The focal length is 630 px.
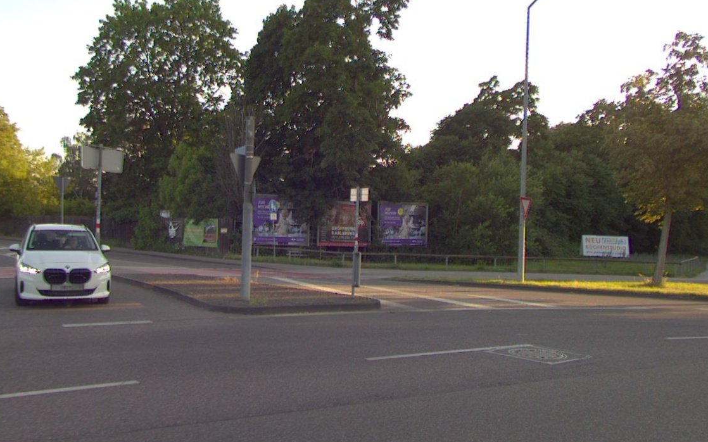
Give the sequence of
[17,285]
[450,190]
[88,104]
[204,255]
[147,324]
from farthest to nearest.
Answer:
1. [88,104]
2. [450,190]
3. [204,255]
4. [17,285]
5. [147,324]

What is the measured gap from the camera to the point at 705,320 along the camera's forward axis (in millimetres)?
13528

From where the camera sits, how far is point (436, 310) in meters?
13.2

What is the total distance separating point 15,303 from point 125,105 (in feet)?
133

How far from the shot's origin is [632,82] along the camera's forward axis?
26.0 m

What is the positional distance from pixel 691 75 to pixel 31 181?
52499mm

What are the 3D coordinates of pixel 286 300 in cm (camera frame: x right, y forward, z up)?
(-137, 1254, -154)

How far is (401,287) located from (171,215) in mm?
21923

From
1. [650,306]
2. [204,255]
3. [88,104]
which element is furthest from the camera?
[88,104]

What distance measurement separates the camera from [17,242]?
12.2 metres

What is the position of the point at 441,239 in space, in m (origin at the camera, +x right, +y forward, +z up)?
(5.26, 40.29, -1.14)

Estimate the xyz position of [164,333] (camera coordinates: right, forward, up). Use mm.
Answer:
(-2751, 8848, -1581)

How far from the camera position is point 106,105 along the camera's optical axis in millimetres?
46791

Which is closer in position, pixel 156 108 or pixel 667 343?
pixel 667 343

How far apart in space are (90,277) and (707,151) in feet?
72.0

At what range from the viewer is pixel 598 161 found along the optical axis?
6206 cm

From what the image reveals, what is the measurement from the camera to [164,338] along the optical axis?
27.8 ft

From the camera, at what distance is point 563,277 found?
2606 cm

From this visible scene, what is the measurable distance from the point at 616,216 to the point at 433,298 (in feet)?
186

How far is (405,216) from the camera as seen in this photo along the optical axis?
3916 cm

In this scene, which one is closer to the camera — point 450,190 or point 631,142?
point 631,142

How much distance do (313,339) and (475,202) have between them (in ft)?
102

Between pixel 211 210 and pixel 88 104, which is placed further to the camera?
pixel 88 104
